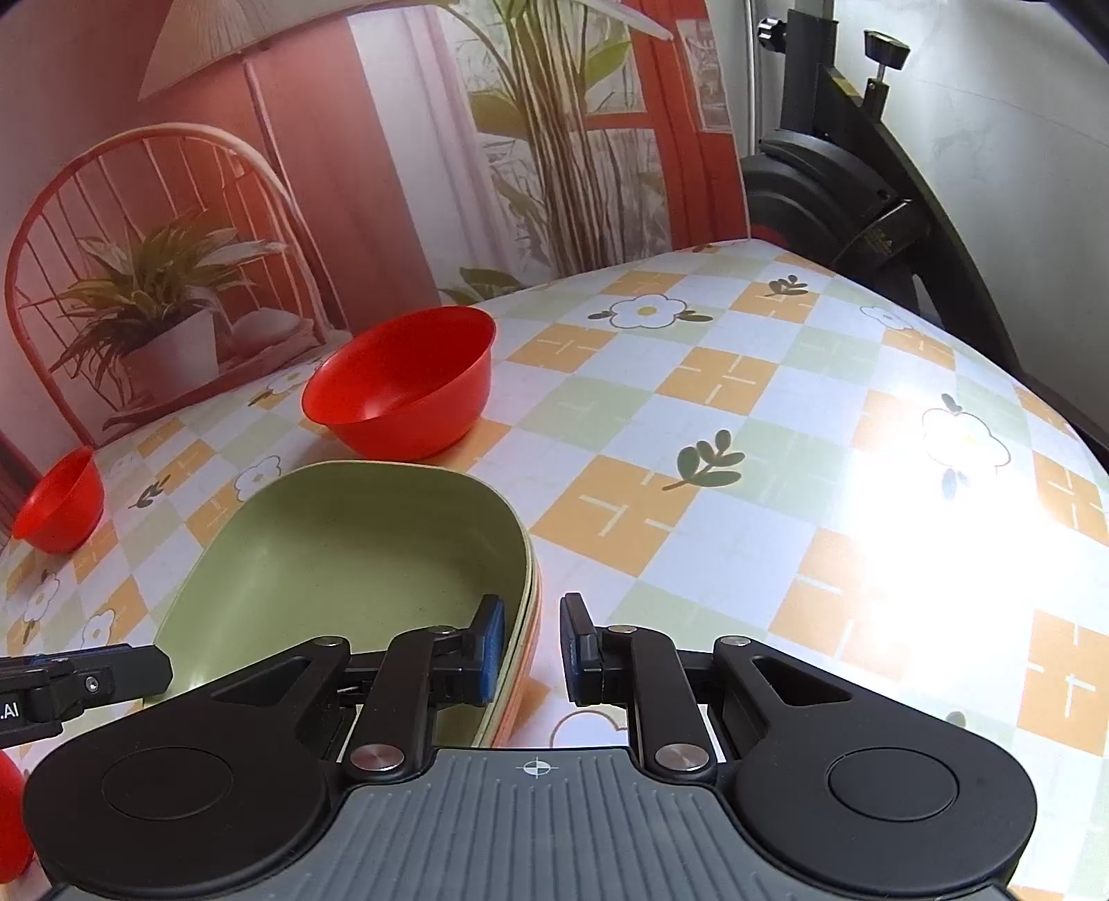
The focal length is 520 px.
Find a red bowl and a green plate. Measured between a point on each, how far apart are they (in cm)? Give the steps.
Red bowl: pixel (379, 376), depth ~ 32.6 cm
Green plate: pixel (364, 552), depth ~ 19.5 cm
Offset in the image plane ~ 10.2 cm
Depth offset = 32.6 - 19.5 = 13.1 cm
Total distance = sqrt(offset in the image plane**2 + depth offset**2) = sqrt(10.2**2 + 13.1**2) = 16.6 cm
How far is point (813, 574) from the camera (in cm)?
18.2
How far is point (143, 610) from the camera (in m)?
0.256
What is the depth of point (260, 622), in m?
0.180
